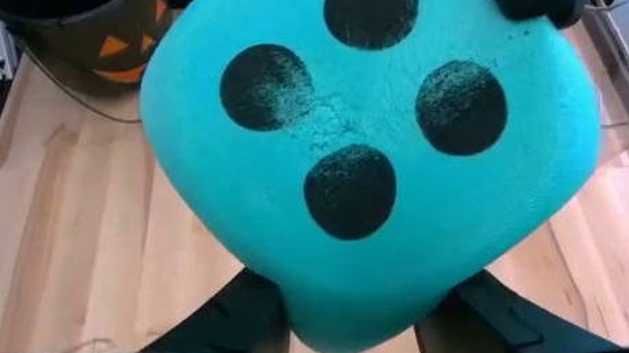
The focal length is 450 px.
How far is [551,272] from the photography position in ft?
1.39

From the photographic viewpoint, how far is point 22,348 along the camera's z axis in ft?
1.27

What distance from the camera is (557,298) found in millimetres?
411

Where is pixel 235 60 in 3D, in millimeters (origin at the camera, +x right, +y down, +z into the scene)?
(-15, -22, 84)

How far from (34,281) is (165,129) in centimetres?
42.3

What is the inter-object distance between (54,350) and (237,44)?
41.2 cm

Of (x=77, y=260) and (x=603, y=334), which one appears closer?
(x=603, y=334)

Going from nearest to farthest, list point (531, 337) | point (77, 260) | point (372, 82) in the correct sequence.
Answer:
1. point (531, 337)
2. point (372, 82)
3. point (77, 260)

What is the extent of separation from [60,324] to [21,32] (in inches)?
10.56

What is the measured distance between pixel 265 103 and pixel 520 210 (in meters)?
0.05

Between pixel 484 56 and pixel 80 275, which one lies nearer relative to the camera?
pixel 484 56

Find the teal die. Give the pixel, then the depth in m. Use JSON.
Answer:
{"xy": [498, 36], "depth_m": 0.080}

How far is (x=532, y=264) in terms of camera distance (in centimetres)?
42.9

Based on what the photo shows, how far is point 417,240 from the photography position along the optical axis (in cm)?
8.1

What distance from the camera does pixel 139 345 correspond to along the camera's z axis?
1.276 feet

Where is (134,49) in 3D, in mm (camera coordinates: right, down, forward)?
(-187, -132, 467)

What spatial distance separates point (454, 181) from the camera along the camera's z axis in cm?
8.1

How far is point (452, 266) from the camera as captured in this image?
8.0cm
